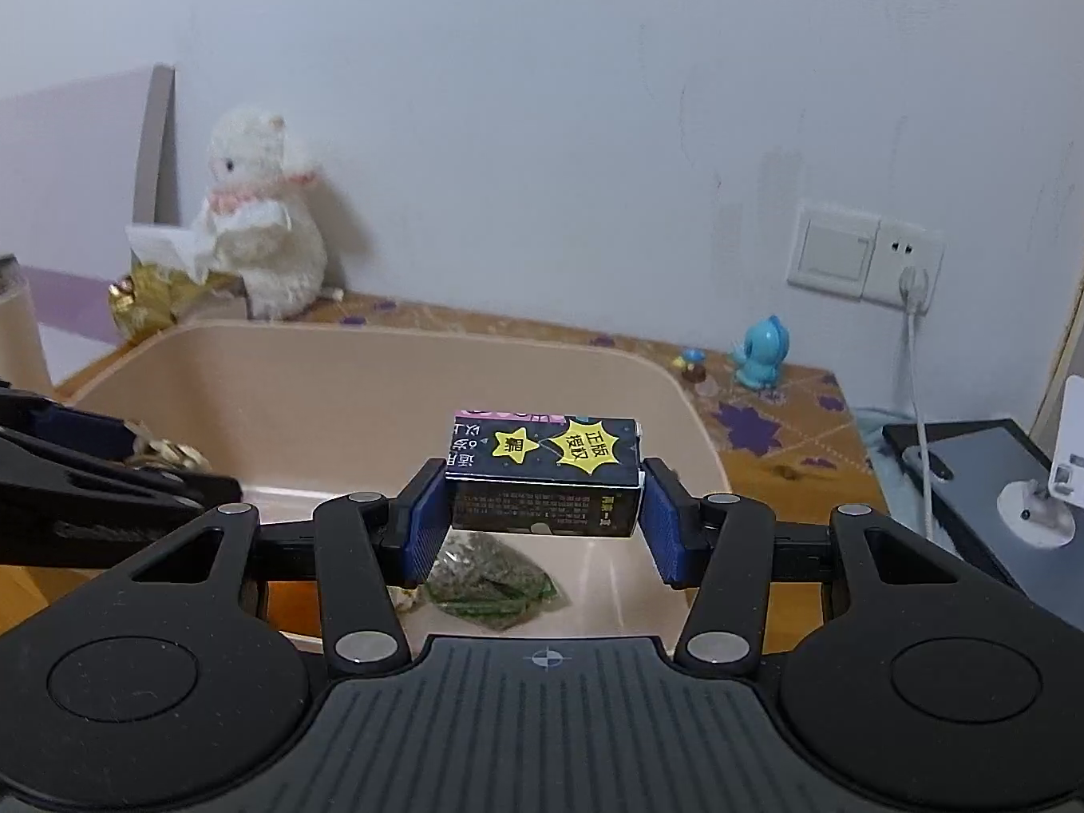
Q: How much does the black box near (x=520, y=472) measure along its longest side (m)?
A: about 0.044 m
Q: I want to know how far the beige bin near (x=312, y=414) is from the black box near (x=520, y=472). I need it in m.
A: about 0.245 m
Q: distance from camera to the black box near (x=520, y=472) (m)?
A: about 0.131 m
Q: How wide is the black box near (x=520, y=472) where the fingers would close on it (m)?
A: about 0.028 m
